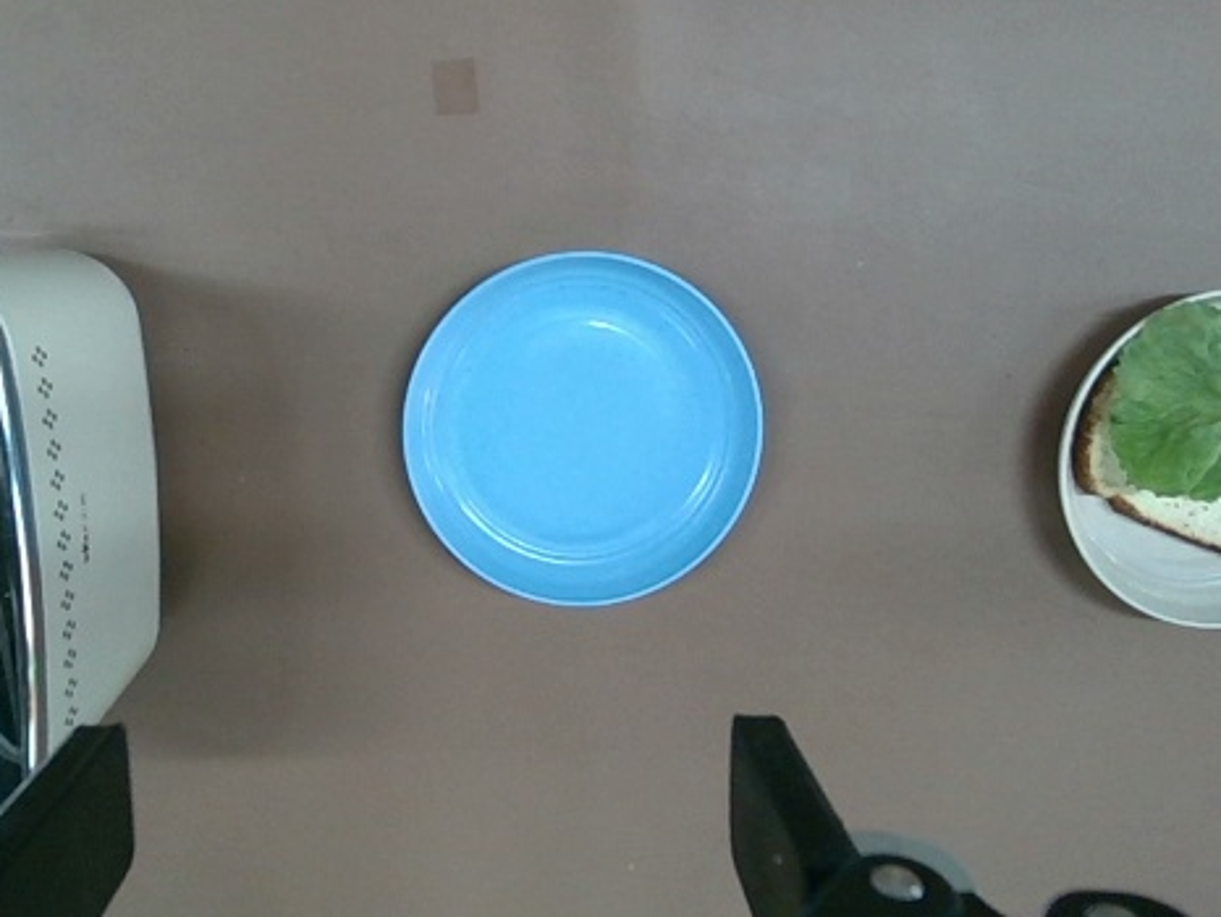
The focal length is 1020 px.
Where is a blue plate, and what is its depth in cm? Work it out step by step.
Position in the image: (582, 399)
Edge pixels: (404, 428), (761, 428)
Span in the image = 761 − 404 = 357 px
Physical span ≈ 19.8 cm
Distance from the camera = focal length × physical span ÷ span in the image = 1020 × 19.8 ÷ 357 = 56.6 cm
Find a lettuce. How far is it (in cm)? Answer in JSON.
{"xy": [1211, 412], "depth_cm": 56.0}
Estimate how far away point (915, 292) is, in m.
0.579
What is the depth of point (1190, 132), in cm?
57.4
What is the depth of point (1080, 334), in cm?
58.6
